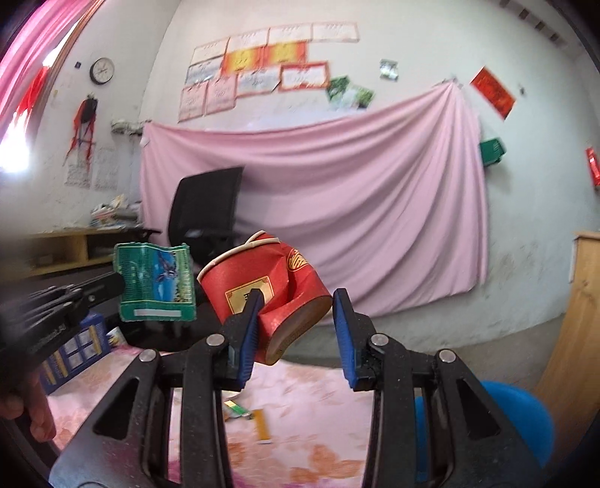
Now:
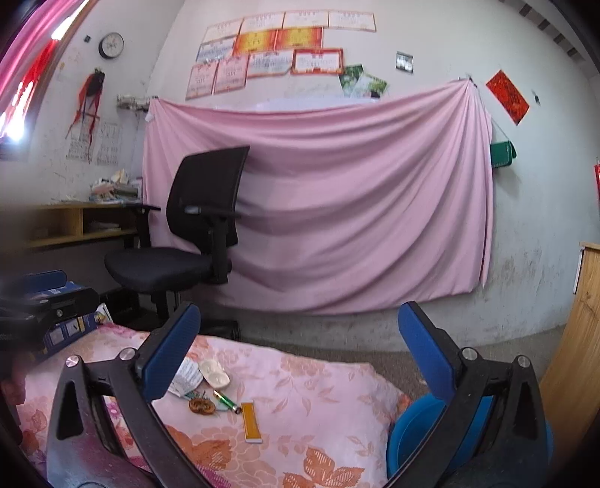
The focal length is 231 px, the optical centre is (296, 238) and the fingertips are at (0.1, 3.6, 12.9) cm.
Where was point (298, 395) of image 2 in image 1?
[303, 400]
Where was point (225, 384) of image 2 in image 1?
[237, 395]
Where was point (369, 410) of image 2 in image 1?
[368, 409]
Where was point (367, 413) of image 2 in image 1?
[366, 412]
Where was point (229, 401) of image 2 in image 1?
[240, 409]
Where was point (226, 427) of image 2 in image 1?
[239, 431]
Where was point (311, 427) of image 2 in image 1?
[316, 427]
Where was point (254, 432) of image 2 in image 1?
[264, 434]
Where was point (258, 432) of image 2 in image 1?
[269, 434]
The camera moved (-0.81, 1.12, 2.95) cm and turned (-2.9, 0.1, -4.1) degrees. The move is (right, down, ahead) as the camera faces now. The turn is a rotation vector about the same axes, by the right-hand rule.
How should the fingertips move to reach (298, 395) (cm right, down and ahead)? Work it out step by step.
In image 1: (303, 400)
Lens distortion: too large to triangulate
Depth: about 23.9 cm
Right of the camera: about 0.3 cm
Down from the camera: about 19.5 cm
Offset = (right, down, depth) - fingertips = (0.3, 19.5, 23.9) - (0.1, 3.6, 12.9) = (0.2, 15.9, 11.0) cm
Is that point where the fingertips would close? no
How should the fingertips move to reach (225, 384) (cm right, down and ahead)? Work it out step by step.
In image 1: (237, 395)
Lens distortion: too large to triangulate
Depth: about 23.6 cm
Right of the camera: about -8.8 cm
Down from the camera: about 18.3 cm
Offset = (right, down, depth) - fingertips = (-8.8, 18.3, 23.6) - (0.1, 3.6, 12.9) = (-8.9, 14.7, 10.7) cm
Is that point where the fingertips would close? no
